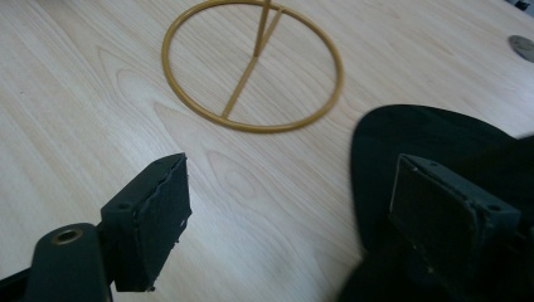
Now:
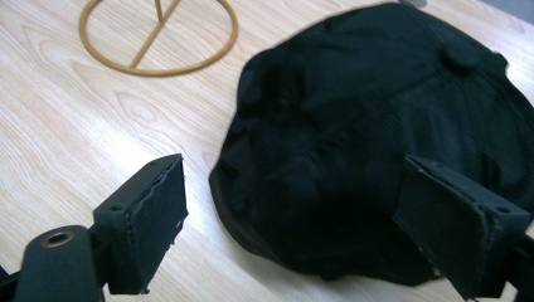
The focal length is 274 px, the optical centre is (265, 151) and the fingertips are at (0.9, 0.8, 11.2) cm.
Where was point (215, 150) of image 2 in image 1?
[332, 249]
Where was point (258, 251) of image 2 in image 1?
out of view
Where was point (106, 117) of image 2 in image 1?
[196, 187]
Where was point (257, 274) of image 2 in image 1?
out of view
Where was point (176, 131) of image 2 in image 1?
[281, 215]
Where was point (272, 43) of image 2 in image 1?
[382, 97]
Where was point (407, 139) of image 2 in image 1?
out of view
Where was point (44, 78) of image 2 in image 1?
[121, 122]
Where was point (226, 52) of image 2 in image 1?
[331, 106]
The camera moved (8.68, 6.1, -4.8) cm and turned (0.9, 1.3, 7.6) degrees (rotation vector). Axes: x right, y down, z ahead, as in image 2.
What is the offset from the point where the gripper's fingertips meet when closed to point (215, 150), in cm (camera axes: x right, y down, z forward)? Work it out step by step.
Match in image 1: (332, 249)
Lens distortion: small
Without the rotation = (332, 249) rotated by (-0.9, -1.3, -7.6) degrees = (338, 244)
Parallax in x = 338 - 215 = 123 px
Pixels from centre = 338 - 265 = 73 px
Depth = (focal length * move right - pixels from centre * move ahead) / parallax = (274 * 8.68 - 73 * (-4.8)) / 123 = (2378.32 - (-350.4)) / 123 = 2728.72 / 123 = 22.2 cm
Right of the camera = (x - centre x) * depth / focal length = (215 - 265) * 22.2 / 274 = -4.1 cm
Down from the camera = (y - centre y) * depth / focal length = (150 - 151) * 22.2 / 274 = -0.1 cm
From the fingertips = (right, down, depth) - fingertips = (-4.1, -0.1, 22.2) - (0.9, 0.8, 11.2) = (-5.0, -0.9, 11.0) cm
Between the fingers? no
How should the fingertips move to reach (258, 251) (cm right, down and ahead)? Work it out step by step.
Match in image 1: out of view, so can't triangulate
Depth by eye: about 17.6 cm
Right of the camera = (x - centre x) * depth / focal length = (258 - 265) * 17.6 / 274 = -0.4 cm
Down from the camera = (y - centre y) * depth / focal length = (251 - 151) * 17.6 / 274 = 6.4 cm
From the fingertips = (right, down, depth) - fingertips = (-0.4, 6.4, 17.6) - (0.9, 0.8, 11.2) = (-1.3, 5.6, 6.4) cm
Between the fingers? no
